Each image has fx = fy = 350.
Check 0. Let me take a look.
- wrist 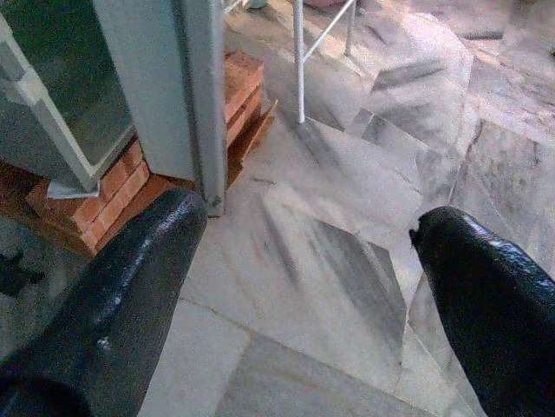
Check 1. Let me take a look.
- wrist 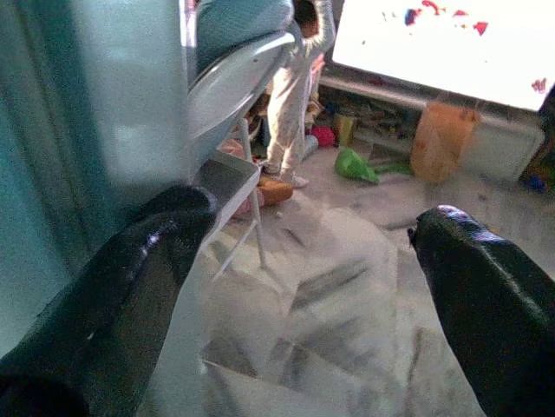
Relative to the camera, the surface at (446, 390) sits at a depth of 92.3 centimeters.
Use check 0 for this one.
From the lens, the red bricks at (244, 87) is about 85.8 centimeters away.
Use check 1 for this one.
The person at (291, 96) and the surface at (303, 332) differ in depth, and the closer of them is the surface at (303, 332).
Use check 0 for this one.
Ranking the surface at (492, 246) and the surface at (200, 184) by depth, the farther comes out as the surface at (200, 184).
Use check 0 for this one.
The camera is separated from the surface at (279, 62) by 121.2 centimeters.
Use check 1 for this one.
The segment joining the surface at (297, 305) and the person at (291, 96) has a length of 80.6 centimeters.
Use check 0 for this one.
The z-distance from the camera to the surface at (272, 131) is 105.3 centimeters.
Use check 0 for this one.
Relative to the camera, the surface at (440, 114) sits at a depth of 119.4 centimeters.
